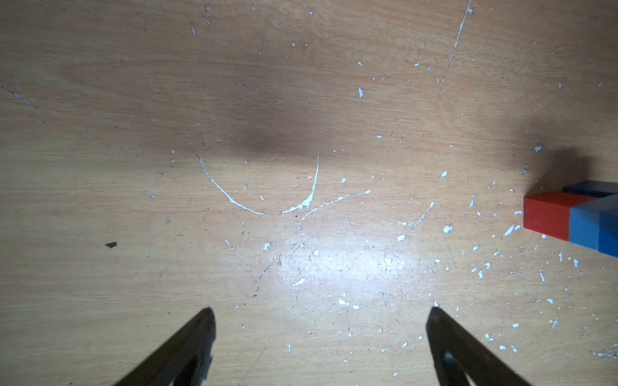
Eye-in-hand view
### I'm checking: pixel (362, 371) further than 0.11m from the camera?
yes

### Of pixel (97, 128) and pixel (543, 233), which is a longer way from the camera? Tell me briefly.
Pixel (543, 233) is the farther one.

### Pixel (192, 85) and pixel (97, 128): distance (meters)? Tell me briefly.
0.077m or so.

### Now find how far pixel (411, 56) is from pixel (277, 156). Measure in meters. Tell me briefly.
The distance is about 0.140m.

### Say how far pixel (543, 233) is from pixel (362, 371). Measure in meters. Tell me briefly.
Around 0.232m.

### please estimate depth for pixel (277, 156)
Measure in meters. Tell me briefly.
0.185m or so.

### What's the depth to pixel (73, 99) (meters)? Tell me briefly.
I'd say 0.157m.

